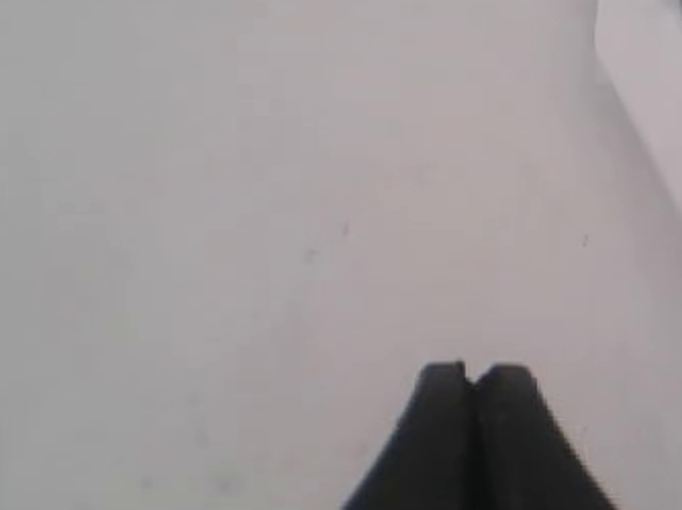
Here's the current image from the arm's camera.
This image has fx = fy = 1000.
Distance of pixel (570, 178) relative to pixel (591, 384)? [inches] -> 3.4 inches
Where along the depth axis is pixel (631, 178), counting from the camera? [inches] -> 13.0 inches
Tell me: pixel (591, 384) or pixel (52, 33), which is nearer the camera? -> pixel (591, 384)
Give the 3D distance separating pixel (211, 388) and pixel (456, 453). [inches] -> 7.7 inches
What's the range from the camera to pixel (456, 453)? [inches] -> 3.7 inches
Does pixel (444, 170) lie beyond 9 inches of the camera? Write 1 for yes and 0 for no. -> 1
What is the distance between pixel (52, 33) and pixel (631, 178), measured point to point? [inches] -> 9.4 inches
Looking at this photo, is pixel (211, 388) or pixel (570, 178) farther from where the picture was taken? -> pixel (570, 178)
